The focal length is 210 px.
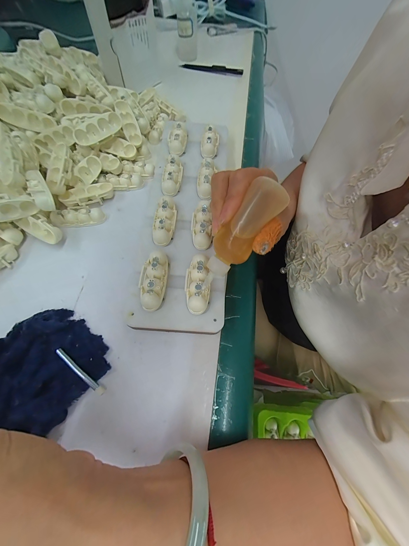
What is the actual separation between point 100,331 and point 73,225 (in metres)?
0.141

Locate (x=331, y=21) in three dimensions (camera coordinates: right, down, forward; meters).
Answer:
(0.529, -1.047, 0.865)

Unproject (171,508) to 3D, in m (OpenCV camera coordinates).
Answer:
(-0.017, 0.120, 0.106)

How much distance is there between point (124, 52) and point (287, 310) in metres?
0.496

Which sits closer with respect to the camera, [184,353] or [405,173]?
[405,173]

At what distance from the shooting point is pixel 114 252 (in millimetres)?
251

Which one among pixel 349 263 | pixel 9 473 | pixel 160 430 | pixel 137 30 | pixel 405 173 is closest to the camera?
pixel 9 473

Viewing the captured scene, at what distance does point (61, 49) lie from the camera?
13.17 inches

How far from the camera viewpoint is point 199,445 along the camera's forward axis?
17.8 centimetres

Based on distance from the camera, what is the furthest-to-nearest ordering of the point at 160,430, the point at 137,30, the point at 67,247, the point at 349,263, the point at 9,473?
the point at 137,30 → the point at 67,247 → the point at 349,263 → the point at 160,430 → the point at 9,473

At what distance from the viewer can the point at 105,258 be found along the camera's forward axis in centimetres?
24.8

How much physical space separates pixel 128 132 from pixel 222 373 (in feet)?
1.081

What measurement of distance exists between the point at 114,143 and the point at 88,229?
129mm

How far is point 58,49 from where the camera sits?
32.9cm

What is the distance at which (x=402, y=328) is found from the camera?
17.6 cm

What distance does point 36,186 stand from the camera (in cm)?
21.7

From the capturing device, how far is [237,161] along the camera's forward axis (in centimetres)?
33.5

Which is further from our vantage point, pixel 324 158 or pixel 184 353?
pixel 324 158

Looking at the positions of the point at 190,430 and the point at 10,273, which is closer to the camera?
the point at 190,430

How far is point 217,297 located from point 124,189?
201 millimetres

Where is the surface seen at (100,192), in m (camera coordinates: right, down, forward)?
(-0.132, -0.102, 0.264)

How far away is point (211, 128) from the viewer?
303mm

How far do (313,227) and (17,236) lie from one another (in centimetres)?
34.7
